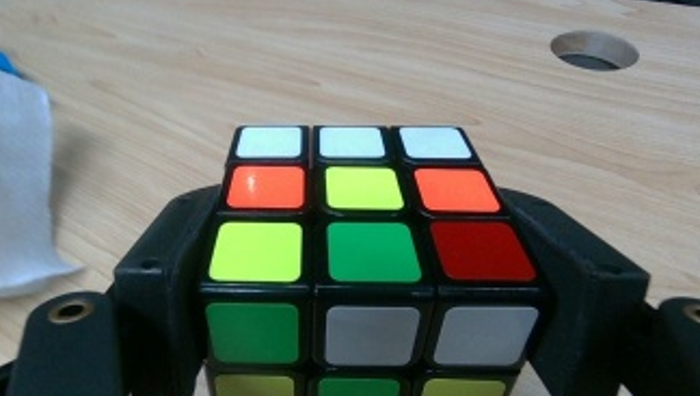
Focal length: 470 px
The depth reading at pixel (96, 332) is 2.3 in.
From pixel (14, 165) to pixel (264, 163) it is 6.3 in.
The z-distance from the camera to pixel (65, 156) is 9.7 in.
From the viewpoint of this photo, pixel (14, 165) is 7.4 in away.
